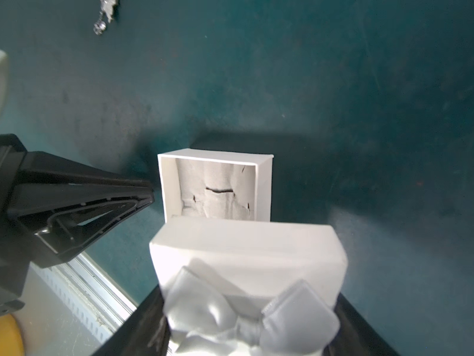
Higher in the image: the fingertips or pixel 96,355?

The fingertips

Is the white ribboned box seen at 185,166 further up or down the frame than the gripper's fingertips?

Up

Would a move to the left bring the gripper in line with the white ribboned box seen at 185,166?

Yes

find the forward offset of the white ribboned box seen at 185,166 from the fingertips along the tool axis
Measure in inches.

3.2 in

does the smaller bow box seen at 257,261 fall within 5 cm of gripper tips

Yes

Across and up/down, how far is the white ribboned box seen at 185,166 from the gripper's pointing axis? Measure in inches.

1.8 in left / 0.9 in up

